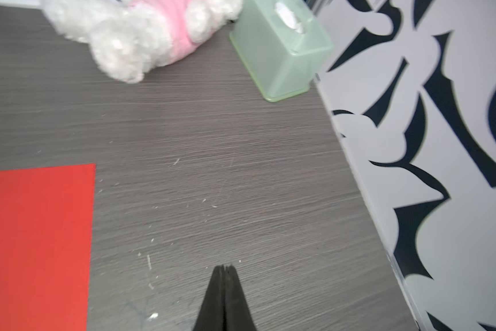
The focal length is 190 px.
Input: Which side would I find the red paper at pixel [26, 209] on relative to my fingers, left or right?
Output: My answer: left.
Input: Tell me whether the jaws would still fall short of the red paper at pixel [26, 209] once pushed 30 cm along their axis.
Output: No.
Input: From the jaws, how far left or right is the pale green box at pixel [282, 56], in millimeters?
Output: From here, 89 mm to the right.
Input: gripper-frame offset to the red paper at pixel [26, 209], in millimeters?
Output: The fingertips will meet the red paper at pixel [26, 209] after a gripper-frame move of 253 mm to the left, 66 mm down and 127 mm forward.
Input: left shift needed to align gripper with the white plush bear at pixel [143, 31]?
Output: Yes.
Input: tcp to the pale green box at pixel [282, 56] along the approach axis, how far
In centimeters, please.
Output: The pale green box at pixel [282, 56] is 31.5 cm ahead.
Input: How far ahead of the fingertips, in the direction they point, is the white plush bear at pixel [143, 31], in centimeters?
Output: Looks like 22.9 cm.
